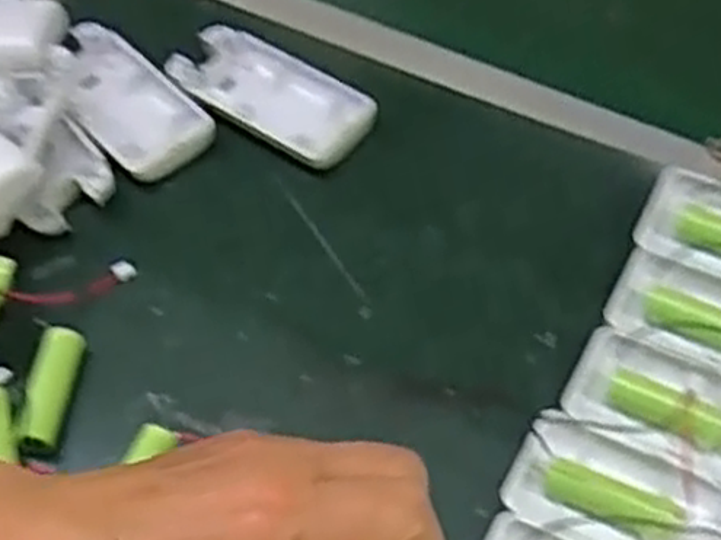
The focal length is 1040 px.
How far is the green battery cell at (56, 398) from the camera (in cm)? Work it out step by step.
Opposite edges: (67, 328), (32, 452)
Actual span ≈ 5.0 cm
Span in the image = √((67 - 32)² + (452 - 328)²) = 129 px
Depth = focal length × actual span / span in the image = 1040 × 5.0 / 129 = 40.3 cm
